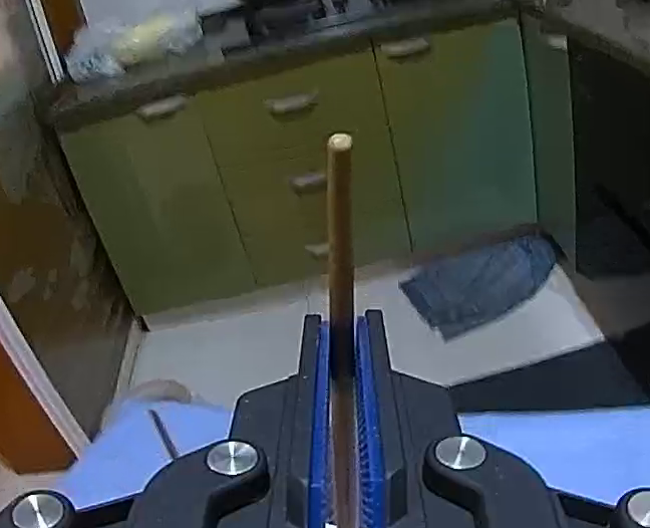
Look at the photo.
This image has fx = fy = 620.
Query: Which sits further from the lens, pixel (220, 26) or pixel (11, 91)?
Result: Of pixel (11, 91) and pixel (220, 26), the more remote from the camera is pixel (220, 26).
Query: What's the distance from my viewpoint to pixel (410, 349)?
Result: The distance from the camera to pixel (410, 349) is 5.4 feet.
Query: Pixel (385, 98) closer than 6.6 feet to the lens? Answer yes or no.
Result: Yes.
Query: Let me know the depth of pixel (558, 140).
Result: Pixel (558, 140) appears at a camera distance of 4.8 feet.
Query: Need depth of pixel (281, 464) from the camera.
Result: Seen from the camera, pixel (281, 464) lies at a depth of 0.3 feet.
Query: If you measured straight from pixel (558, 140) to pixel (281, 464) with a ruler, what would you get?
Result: Measured in 3D, the distance from pixel (558, 140) to pixel (281, 464) is 5.1 feet.
